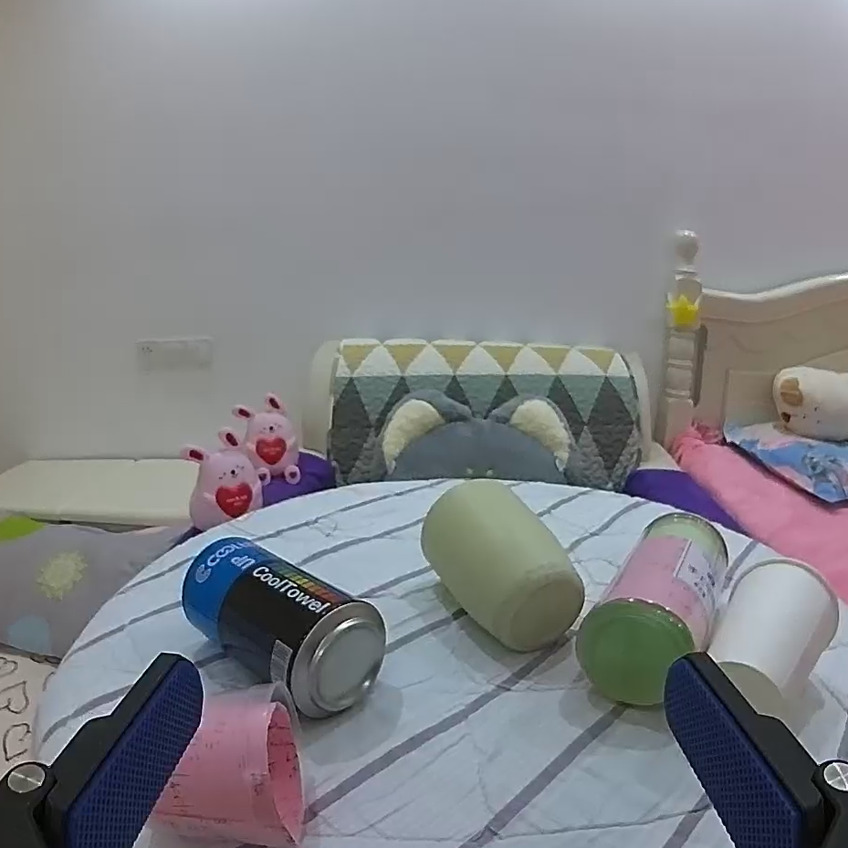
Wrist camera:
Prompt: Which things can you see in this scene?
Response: I can see several cups and cans on a striped cloth, two pink toy animals, some cushions, a wall socket panel and part of a bed.

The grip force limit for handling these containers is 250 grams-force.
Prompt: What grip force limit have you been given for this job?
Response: 250 grams-force

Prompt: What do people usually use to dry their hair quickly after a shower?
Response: A hair dryer

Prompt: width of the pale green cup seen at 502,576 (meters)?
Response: 0.073 m

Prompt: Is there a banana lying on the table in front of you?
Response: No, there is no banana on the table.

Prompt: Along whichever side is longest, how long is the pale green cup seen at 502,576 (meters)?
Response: 0.119 m

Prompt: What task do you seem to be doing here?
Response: I seem to be getting ready to pick up or tidy the containers lying on their sides on the table.

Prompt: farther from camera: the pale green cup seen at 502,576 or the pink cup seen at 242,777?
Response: the pale green cup

